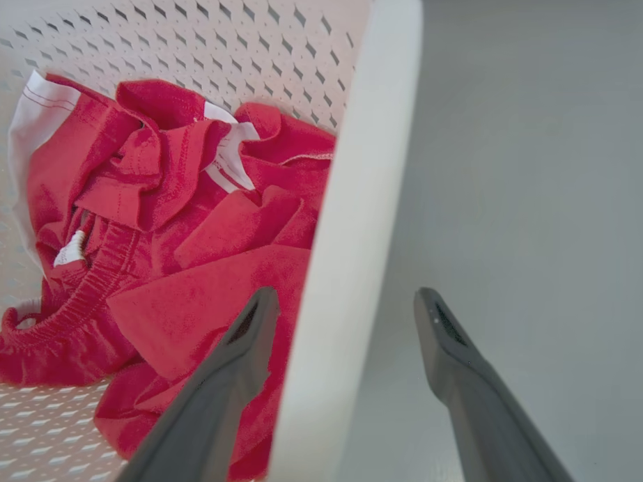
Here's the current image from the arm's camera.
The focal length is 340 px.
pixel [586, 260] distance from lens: 169 mm.
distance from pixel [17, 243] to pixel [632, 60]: 373 mm.
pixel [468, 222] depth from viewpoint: 191 mm.
